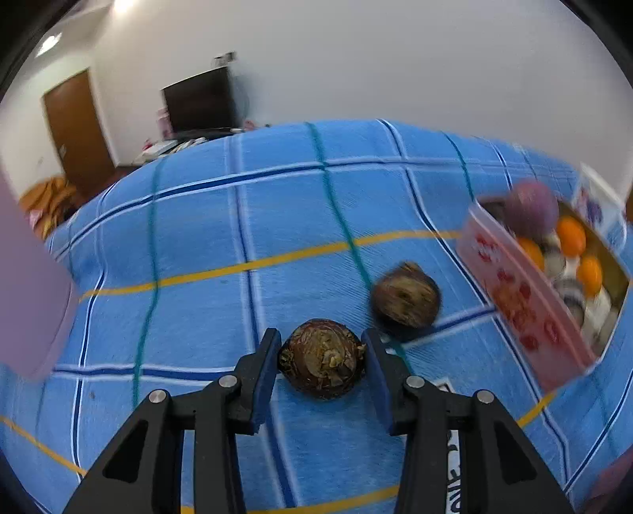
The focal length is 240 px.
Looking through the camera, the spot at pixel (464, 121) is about 82 cm away.
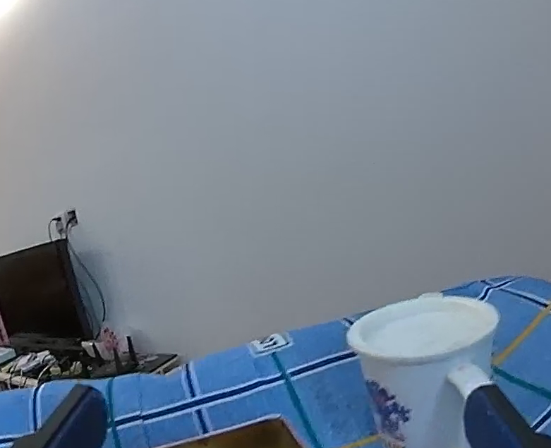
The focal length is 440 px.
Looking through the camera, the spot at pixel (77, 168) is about 172 cm away.
